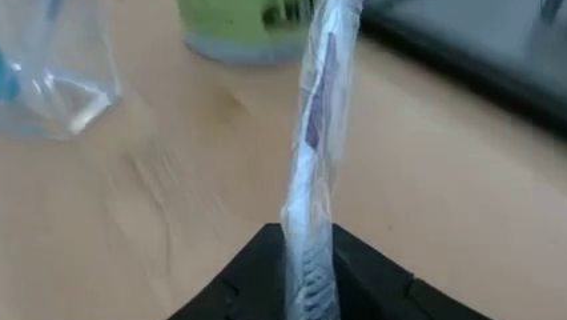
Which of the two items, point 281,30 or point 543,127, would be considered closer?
point 543,127

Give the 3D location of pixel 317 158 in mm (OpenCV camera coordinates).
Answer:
(9, -1, 124)

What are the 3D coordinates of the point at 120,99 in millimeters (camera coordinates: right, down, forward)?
(-99, -37, 254)

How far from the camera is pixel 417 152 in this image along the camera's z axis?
21.9cm

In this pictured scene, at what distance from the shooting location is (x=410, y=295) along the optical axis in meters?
0.068

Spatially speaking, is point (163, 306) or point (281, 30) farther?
point (281, 30)

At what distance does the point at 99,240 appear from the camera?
176 millimetres

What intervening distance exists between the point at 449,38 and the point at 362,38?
5.9 centimetres

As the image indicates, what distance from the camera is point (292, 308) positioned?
0.284 feet

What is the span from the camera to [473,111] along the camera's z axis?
24.5 centimetres

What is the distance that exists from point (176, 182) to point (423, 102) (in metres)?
0.147

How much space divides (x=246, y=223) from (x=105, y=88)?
0.467 feet

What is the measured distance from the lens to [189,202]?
193 millimetres

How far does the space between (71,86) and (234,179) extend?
13.8 centimetres

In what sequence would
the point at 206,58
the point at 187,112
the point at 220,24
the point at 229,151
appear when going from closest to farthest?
the point at 229,151 → the point at 187,112 → the point at 220,24 → the point at 206,58

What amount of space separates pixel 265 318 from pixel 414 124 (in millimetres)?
194

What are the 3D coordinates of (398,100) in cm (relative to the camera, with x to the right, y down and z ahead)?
(6.6, -3.4, 25.3)

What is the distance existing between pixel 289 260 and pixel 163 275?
0.291ft

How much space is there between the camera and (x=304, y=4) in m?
0.265

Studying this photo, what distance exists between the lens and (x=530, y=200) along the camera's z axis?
19.5 cm

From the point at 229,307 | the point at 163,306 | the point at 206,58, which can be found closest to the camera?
the point at 229,307

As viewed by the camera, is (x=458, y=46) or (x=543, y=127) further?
(x=458, y=46)

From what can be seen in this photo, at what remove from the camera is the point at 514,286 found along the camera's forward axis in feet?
0.536
